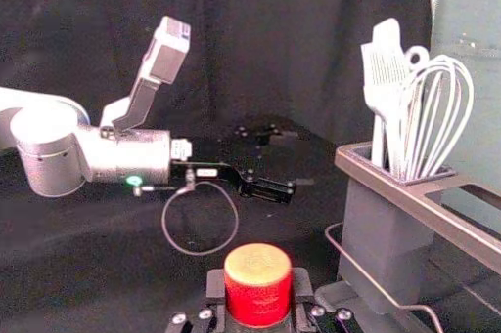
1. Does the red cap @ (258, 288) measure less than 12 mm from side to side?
nope
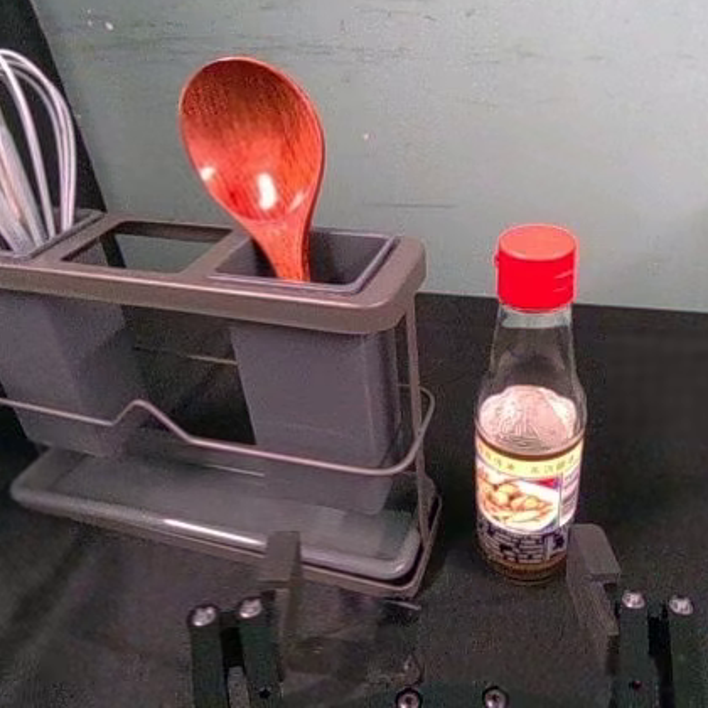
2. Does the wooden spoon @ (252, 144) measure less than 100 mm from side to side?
yep
